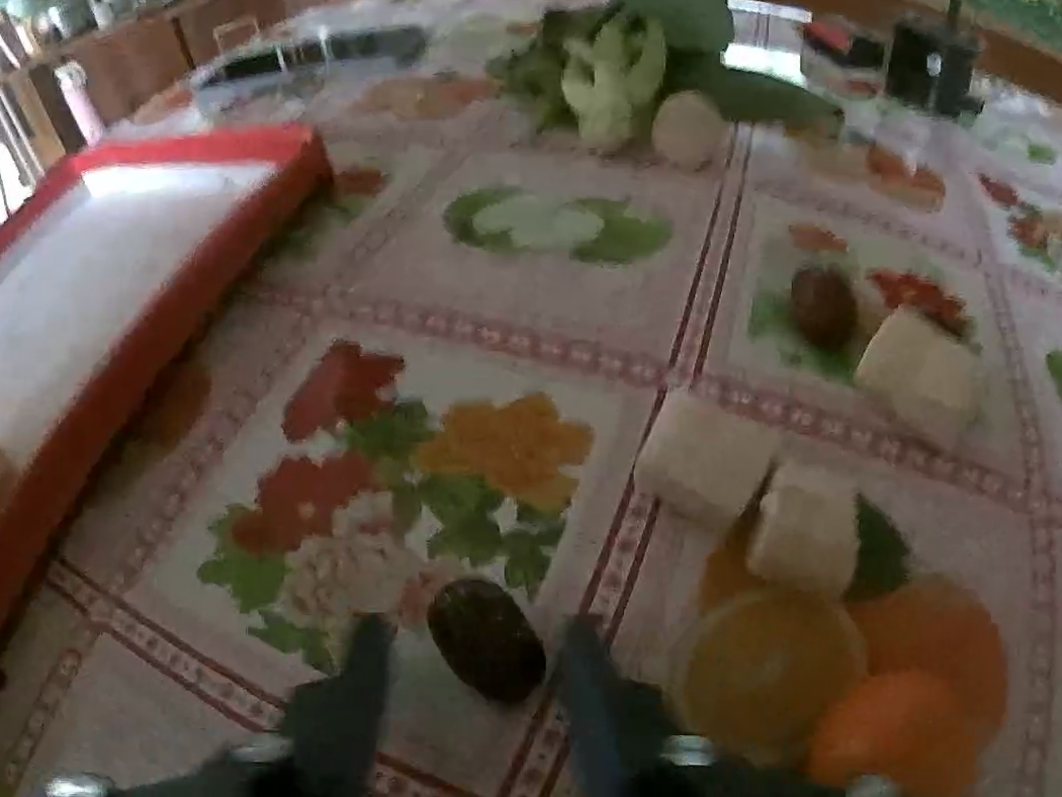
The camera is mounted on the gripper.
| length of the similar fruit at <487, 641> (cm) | 3 |
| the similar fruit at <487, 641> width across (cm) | 2 |
